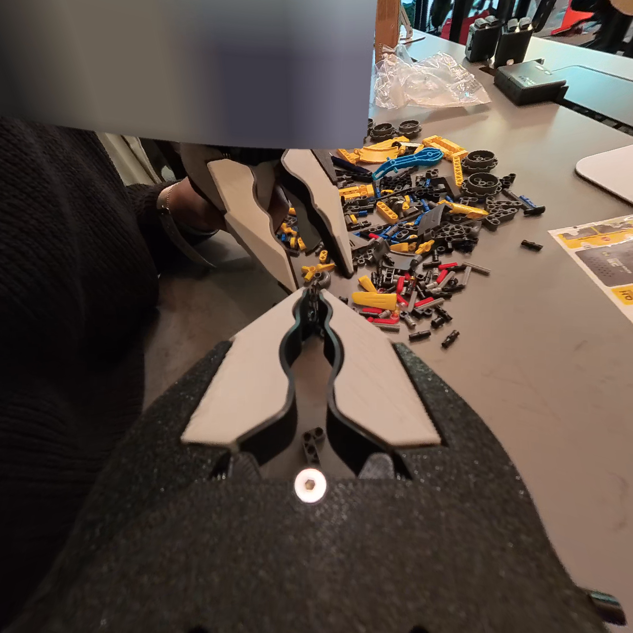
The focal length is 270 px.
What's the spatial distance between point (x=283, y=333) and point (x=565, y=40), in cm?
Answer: 381.6
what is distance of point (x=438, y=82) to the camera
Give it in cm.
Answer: 44.8
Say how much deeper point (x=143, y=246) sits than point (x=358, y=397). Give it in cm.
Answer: 18.7
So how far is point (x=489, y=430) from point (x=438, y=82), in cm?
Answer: 59.3
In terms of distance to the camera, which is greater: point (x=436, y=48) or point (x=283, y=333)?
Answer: point (x=436, y=48)
